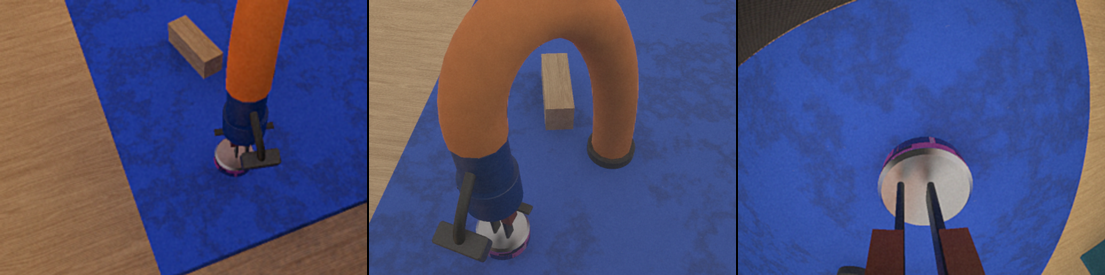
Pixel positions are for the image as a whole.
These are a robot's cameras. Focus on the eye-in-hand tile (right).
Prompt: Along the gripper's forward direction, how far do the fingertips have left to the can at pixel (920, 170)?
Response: 1.3 centimetres.

